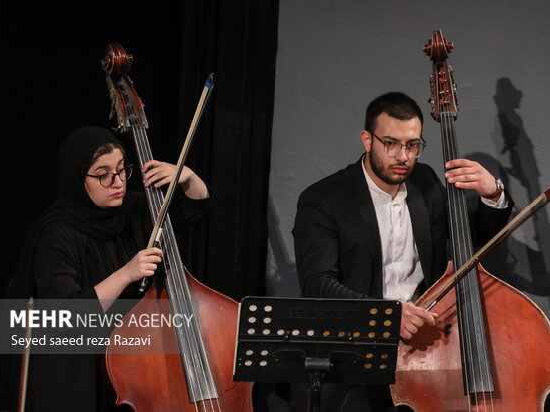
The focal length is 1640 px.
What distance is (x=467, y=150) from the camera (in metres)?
6.59

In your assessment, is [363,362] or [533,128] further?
[533,128]

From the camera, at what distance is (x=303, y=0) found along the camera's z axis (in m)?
6.79

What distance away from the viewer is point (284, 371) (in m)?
4.36

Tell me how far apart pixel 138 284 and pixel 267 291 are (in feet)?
5.84

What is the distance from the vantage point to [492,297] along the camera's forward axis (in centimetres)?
486

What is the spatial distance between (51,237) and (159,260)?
0.40 metres

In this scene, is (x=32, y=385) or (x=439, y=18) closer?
(x=32, y=385)

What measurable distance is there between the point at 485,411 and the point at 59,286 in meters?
1.26

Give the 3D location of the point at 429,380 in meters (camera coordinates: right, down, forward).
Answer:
(0.45, 0.51, 4.73)

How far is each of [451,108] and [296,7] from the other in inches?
63.5

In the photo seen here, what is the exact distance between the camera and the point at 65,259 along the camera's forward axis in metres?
4.83

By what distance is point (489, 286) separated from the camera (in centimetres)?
487

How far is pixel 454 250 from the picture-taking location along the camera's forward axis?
16.2 feet

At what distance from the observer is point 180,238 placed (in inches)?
253

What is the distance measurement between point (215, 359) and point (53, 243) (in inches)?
23.2

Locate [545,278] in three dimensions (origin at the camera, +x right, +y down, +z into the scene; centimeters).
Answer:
(108, 29, 652)

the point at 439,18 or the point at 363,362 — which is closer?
the point at 363,362

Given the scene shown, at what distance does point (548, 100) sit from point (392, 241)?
135 centimetres

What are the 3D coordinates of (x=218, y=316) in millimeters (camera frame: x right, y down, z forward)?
(-168, 326, 4818)

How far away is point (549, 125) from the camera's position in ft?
21.5
